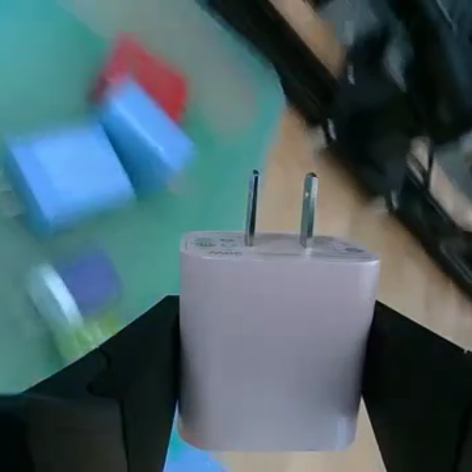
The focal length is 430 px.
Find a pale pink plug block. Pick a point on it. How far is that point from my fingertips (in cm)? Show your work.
Where the fingertips would meet: at (264, 314), depth ≈ 11.0 cm
Pale pink plug block: at (279, 333), depth ≈ 8.7 cm
Ahead = object depth − fingertip depth = 8.7 − 11.0 = -2.3 cm
Right of the fingertips ≈ 0.1 cm
Down from the fingertips ≈ 0.0 cm
Straight-line distance = √(ahead² + right² + down²) = √((-2.3)² + 0.1² + 0.0²) = 2.3 cm
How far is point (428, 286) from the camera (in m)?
0.480
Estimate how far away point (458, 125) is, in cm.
37.0
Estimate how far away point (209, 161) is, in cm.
32.3
